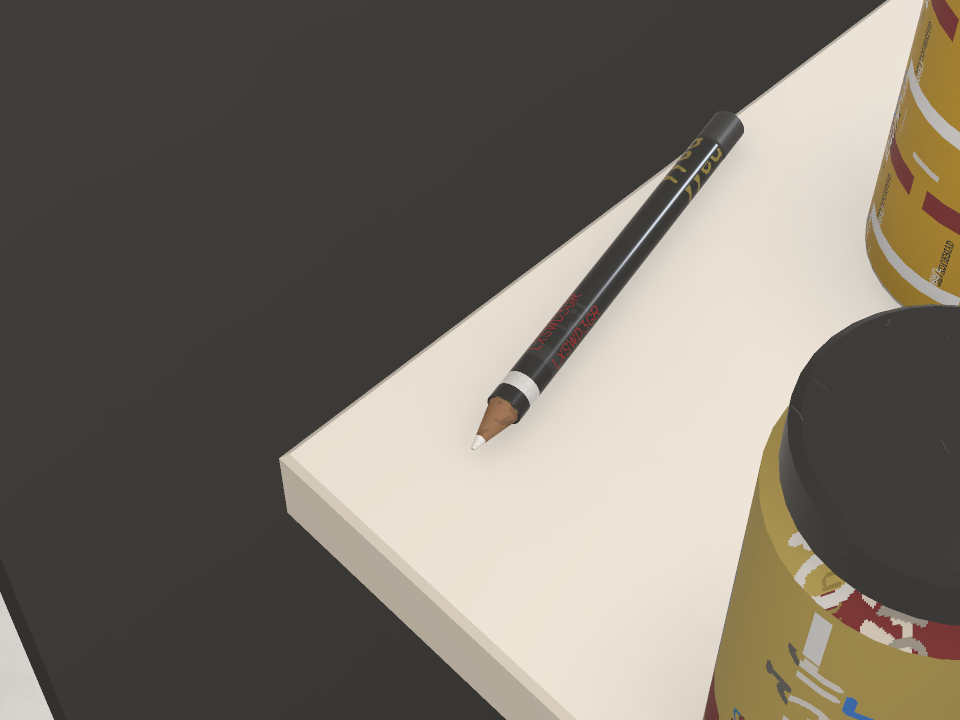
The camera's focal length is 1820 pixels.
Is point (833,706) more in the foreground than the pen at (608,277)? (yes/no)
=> yes
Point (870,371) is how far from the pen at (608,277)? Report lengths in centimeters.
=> 17.7 centimeters
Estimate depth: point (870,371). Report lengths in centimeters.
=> 30.7 centimeters
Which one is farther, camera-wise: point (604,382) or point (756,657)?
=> point (604,382)
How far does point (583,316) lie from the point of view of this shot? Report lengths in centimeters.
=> 47.3 centimeters
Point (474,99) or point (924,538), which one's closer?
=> point (924,538)
